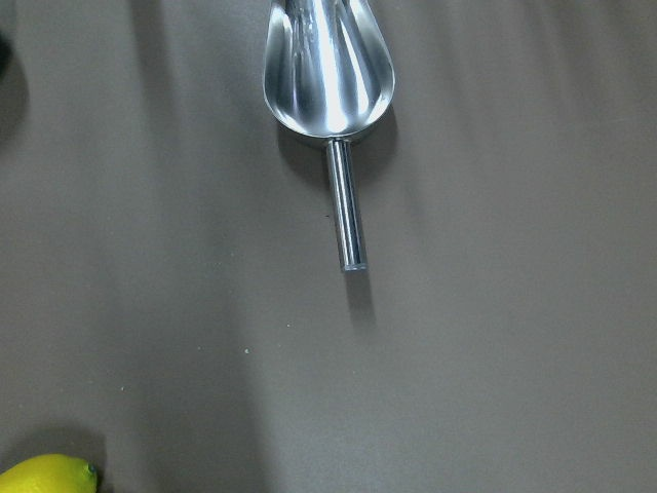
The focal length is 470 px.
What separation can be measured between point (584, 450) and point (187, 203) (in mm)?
359

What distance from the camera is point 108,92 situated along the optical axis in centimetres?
37.9

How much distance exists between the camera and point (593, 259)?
0.373 metres

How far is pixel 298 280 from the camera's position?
368mm

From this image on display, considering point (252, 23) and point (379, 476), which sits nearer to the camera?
point (379, 476)

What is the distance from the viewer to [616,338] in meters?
0.368

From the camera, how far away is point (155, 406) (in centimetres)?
35.8

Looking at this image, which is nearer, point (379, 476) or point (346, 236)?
point (346, 236)

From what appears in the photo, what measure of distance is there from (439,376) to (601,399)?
0.126 m

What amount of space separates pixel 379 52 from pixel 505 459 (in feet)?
1.048

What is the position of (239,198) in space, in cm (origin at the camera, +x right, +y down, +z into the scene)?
(-7.1, -3.6, 37.3)

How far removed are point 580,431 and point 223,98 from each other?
0.380m

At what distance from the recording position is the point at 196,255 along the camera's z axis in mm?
369

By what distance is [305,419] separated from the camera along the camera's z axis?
1.177 ft

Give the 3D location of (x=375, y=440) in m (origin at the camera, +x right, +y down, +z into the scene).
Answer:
(0.034, 0.147, 0.358)

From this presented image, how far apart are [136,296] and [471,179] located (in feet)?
0.911

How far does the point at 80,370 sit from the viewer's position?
1.178 ft

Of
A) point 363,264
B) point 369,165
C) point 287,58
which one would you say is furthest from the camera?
point 369,165

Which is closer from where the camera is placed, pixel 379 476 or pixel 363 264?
pixel 363 264

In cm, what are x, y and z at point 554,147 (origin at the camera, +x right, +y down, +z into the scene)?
(18.1, -7.8, 38.1)

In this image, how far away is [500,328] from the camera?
367mm

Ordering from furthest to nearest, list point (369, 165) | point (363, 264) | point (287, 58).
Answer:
1. point (369, 165)
2. point (287, 58)
3. point (363, 264)

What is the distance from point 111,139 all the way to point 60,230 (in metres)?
0.082
